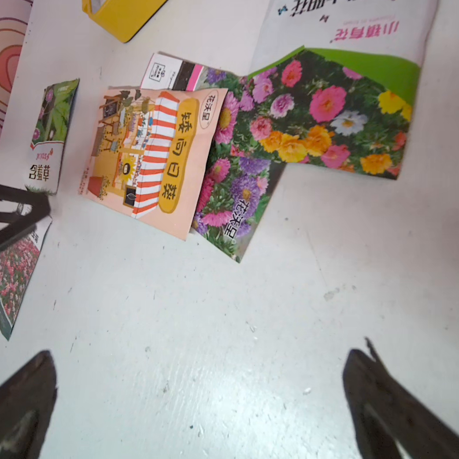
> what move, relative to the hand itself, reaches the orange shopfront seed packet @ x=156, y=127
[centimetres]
Left: 4.6 centimetres, then up: 2.0 centimetres, then forward: 21.2 centimetres
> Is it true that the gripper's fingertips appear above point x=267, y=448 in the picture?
Yes
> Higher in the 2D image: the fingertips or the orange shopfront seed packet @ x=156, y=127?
The orange shopfront seed packet @ x=156, y=127
